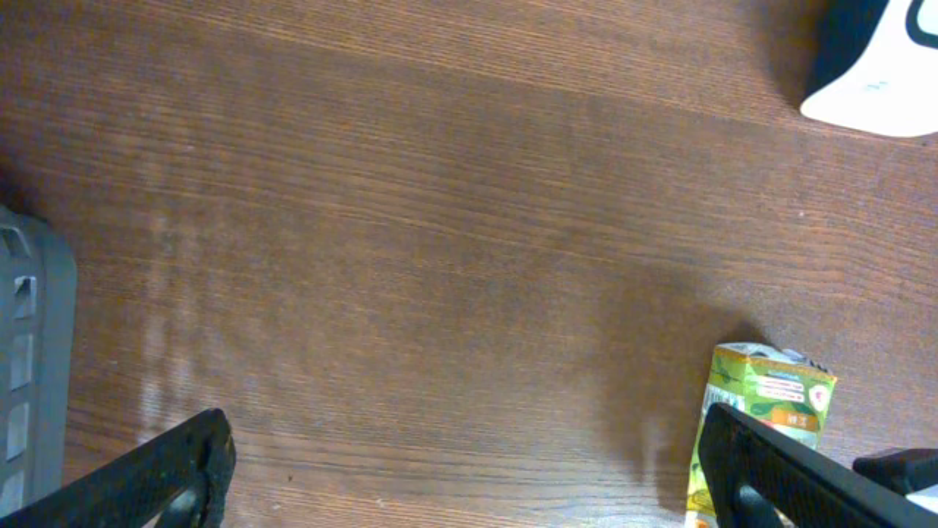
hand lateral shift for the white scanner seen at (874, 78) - 22.6 cm to the right
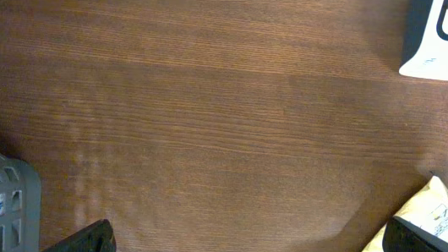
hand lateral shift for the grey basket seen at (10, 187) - 25.6 cm to the left
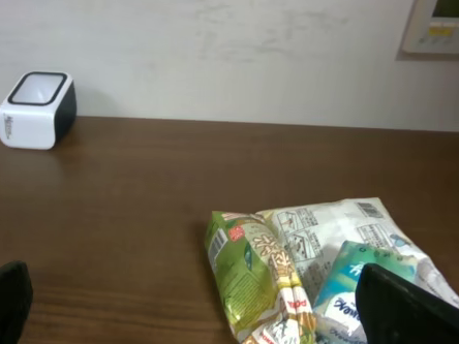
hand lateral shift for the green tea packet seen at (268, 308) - 5.3 cm to the right
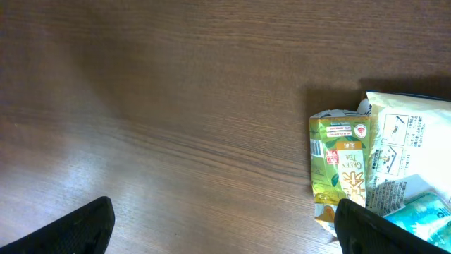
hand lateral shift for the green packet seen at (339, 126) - 12.1 cm to the right
